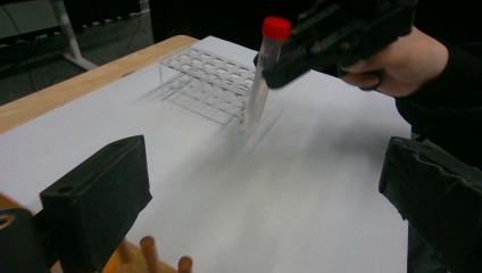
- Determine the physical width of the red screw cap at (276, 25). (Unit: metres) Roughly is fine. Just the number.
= 0.02
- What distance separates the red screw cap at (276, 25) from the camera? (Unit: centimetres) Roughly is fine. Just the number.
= 19
